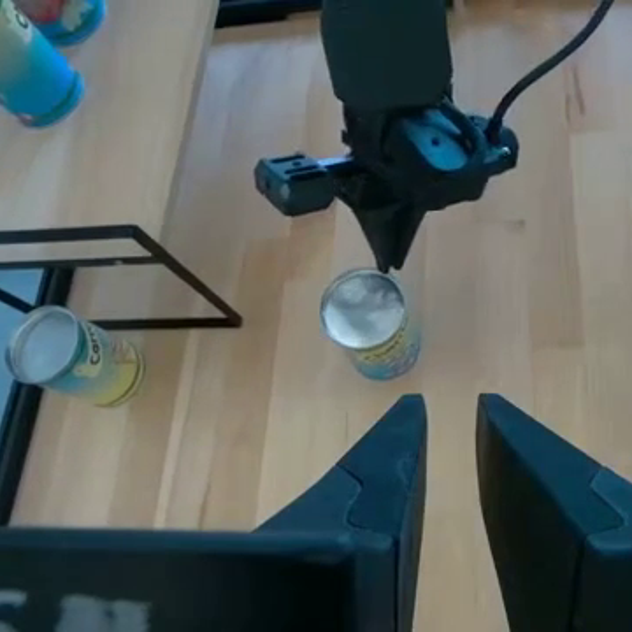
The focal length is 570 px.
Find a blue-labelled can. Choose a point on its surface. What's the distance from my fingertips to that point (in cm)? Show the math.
Where the fingertips would meet: pixel (447, 421), depth ≈ 11.0 cm
Blue-labelled can: pixel (64, 357), depth ≈ 46.6 cm
Ahead = object depth - fingertip depth = 46.6 - 11.0 = 35.6 cm
Right of the fingertips ≈ -28.3 cm
Down from the fingertips ≈ 1.0 cm
Distance = sqrt(ahead^2 + right^2 + down^2) = sqrt(35.6^2 + (-28.3)^2 + 1.0^2) = 45.5 cm
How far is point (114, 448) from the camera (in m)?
0.531
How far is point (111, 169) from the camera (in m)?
0.459
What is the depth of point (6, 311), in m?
1.608
